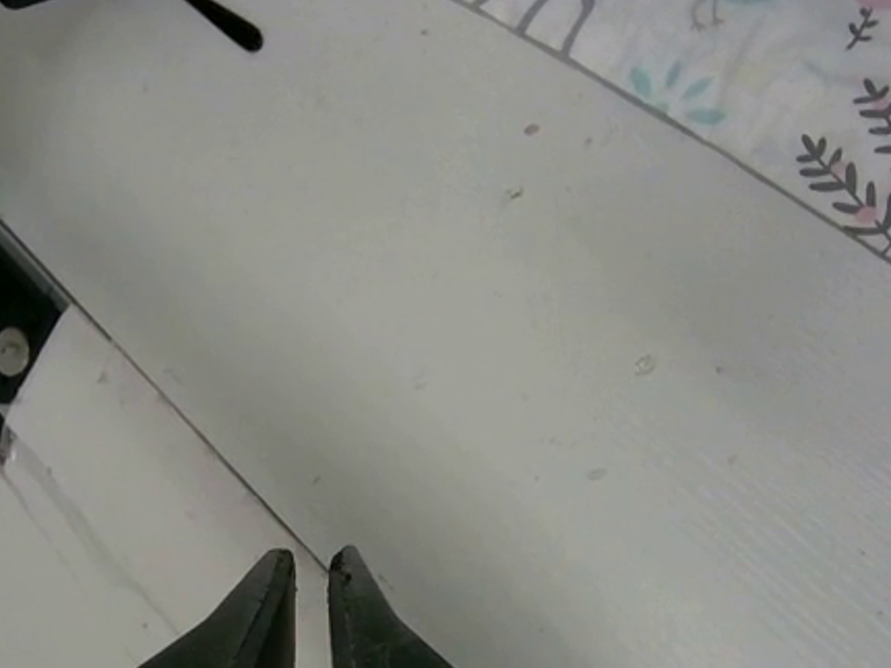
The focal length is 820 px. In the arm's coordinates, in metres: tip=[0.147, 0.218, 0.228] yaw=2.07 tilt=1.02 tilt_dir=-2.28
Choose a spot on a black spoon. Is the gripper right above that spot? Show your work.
Black spoon: at (238, 27)
Going straight down, the gripper lands at: (589, 518)
Gap right in the picture ≈ -0.161 m
Gap up in the picture ≈ 0.244 m
Picture right, in the arm's axes = (cos(yaw), sin(yaw)) = (cos(2.07), sin(2.07)) = (-0.479, 0.878)
Picture up, in the arm's axes = (-sin(yaw), cos(yaw)) = (-0.878, -0.479)
Move = gap right × picture right + gap up × picture up = -0.161 × (-0.479, 0.878) + 0.244 × (-0.878, -0.479) = (-0.137, -0.258) m
Target = tip + move = (0.147, 0.218) + (-0.137, -0.258) = (0.010, -0.040) m
Distance to move = √((-0.137)² + (-0.258)²) = 0.292 m
Lined up (within 0.02 m)? 0.292 ≥ 0.02, so no
